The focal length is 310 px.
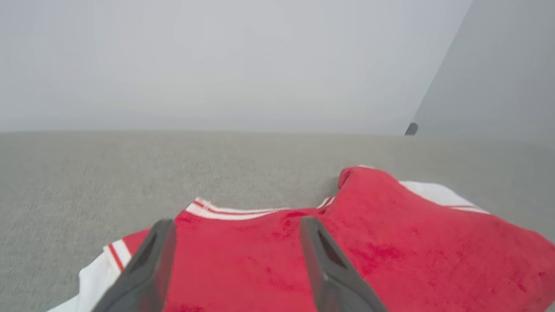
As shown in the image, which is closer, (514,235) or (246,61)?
(514,235)

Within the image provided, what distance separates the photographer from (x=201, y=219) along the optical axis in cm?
28.5

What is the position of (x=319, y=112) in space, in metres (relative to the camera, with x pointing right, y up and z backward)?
(0.090, 0.094, -0.698)

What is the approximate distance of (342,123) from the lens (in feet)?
2.40

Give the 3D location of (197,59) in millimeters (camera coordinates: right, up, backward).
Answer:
(-143, 173, -553)

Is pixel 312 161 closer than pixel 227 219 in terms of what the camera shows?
No

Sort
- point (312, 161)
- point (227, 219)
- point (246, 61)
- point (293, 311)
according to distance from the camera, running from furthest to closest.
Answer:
1. point (246, 61)
2. point (312, 161)
3. point (227, 219)
4. point (293, 311)

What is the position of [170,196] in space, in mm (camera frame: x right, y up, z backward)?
(-115, -44, -323)

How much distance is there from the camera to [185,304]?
0.643 feet

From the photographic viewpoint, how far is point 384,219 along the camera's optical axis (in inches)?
10.56

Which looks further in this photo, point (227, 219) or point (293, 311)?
point (227, 219)

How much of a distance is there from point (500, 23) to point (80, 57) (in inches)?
31.91

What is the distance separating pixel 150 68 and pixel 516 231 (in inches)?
21.43

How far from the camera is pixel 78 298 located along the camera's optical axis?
0.721 feet

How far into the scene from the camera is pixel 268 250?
0.832 feet

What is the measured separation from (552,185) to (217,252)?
0.49 metres

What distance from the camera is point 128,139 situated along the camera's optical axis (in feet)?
1.33

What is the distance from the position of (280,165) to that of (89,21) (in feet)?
1.25

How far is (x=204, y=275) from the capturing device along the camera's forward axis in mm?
225

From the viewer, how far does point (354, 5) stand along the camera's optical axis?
57.3 cm

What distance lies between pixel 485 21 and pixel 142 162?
70.9 centimetres

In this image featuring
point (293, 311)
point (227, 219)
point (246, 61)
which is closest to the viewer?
point (293, 311)

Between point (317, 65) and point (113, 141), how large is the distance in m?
0.40
